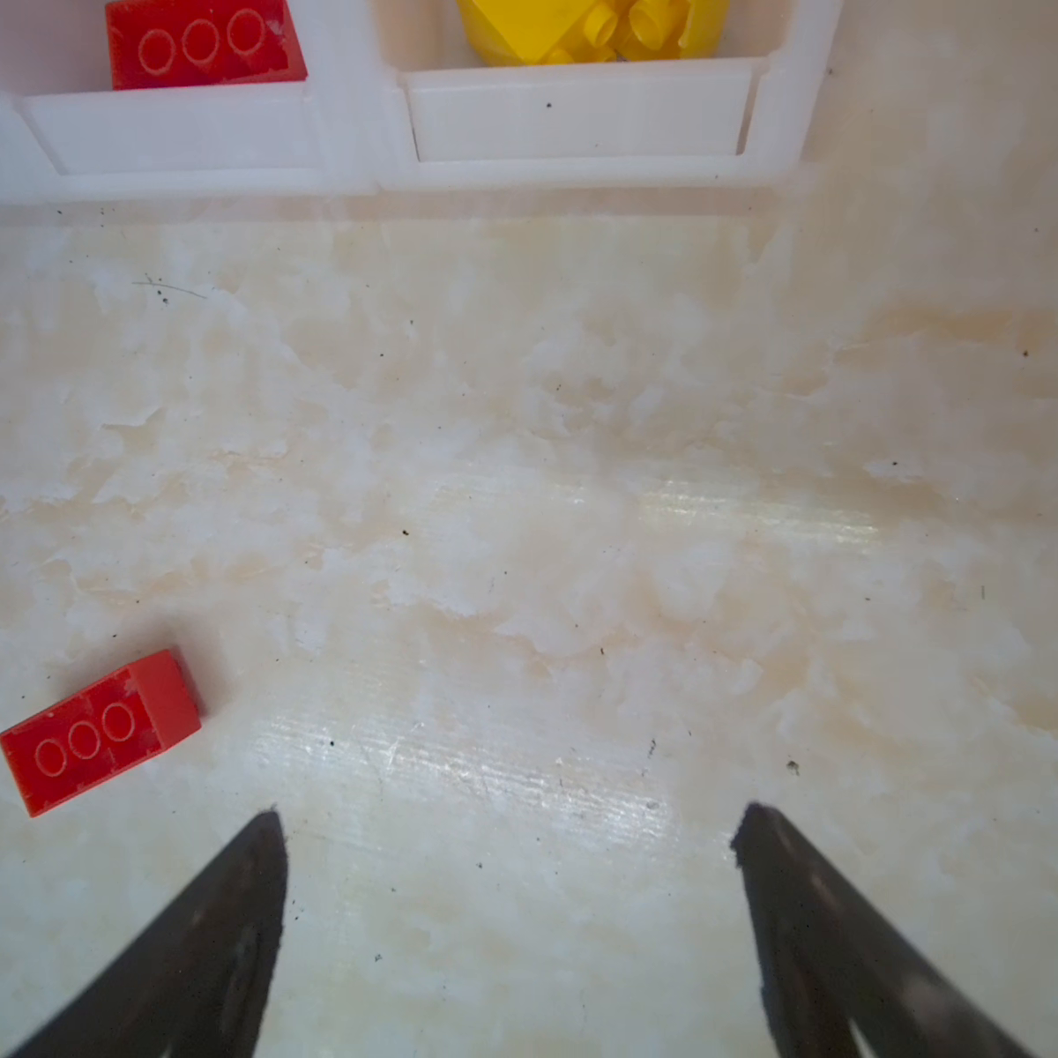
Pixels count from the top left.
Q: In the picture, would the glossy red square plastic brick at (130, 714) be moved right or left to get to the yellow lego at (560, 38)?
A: Right.
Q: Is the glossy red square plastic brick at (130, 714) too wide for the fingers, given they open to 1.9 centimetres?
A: Yes.
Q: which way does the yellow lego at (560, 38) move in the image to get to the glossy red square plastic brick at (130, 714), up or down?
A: Down.
